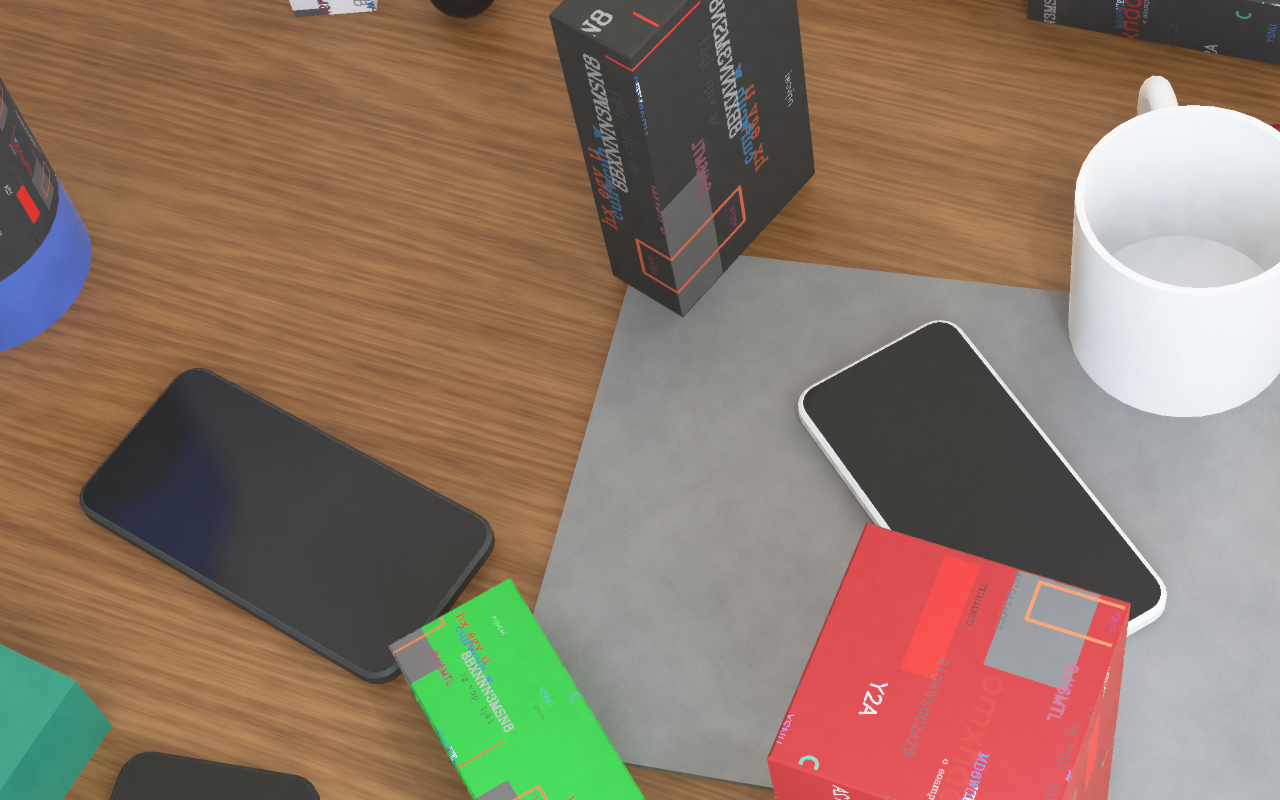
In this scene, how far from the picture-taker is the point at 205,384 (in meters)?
0.893

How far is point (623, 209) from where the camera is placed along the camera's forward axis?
2.780 ft

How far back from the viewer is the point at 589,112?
0.805m

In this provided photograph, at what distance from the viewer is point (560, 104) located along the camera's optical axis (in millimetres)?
959

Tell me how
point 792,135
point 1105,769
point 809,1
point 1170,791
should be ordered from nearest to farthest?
point 1105,769 < point 1170,791 < point 792,135 < point 809,1

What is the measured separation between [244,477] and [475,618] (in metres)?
0.138

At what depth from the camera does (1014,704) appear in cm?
55.8

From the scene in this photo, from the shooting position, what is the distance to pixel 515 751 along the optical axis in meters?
0.752

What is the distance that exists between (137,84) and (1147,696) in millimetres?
528

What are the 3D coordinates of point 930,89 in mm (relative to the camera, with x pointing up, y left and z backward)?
(132, -124, -935)

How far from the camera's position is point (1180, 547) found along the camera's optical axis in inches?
31.57

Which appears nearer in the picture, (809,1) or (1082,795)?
(1082,795)

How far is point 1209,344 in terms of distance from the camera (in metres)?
0.789

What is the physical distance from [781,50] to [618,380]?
5.71 inches

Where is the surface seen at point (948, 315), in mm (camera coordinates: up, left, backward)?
(33, -122, -870)

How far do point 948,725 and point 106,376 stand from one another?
18.67 inches

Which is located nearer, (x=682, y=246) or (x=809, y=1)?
(x=682, y=246)
